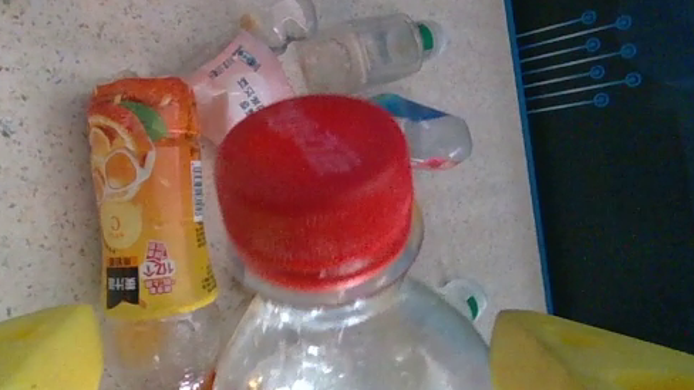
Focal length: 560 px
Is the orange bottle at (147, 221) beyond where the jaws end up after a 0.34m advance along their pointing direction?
No

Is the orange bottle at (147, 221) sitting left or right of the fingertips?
Left

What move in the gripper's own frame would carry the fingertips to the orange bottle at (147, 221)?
0.075m left, 0.095m down, 0.162m forward

